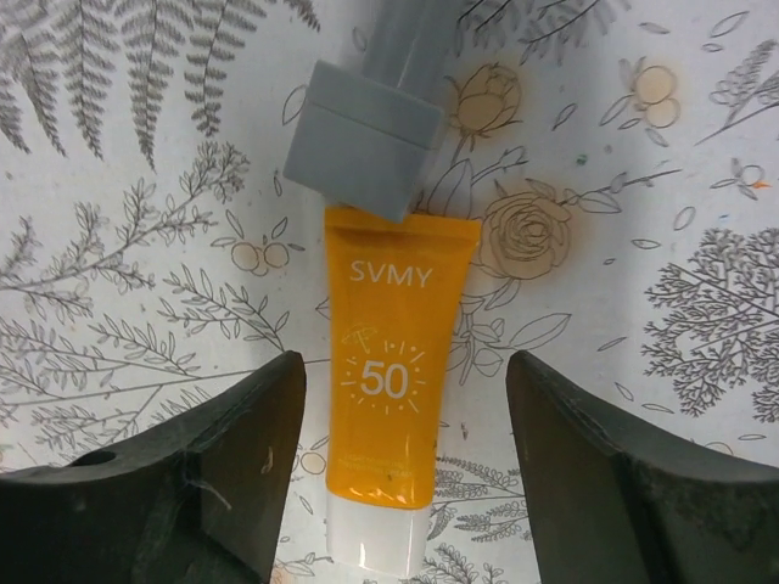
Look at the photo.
Input: Reading the picture downward from its upper edge, which comes last, the orange sunscreen tube at (397, 262) or the white cap at (375, 534)?
Output: the white cap
Input: With a dark bar growing down from the image's top, would the white cap at (375, 534) stay uncovered longer than the orange sunscreen tube at (397, 262)?
Output: yes
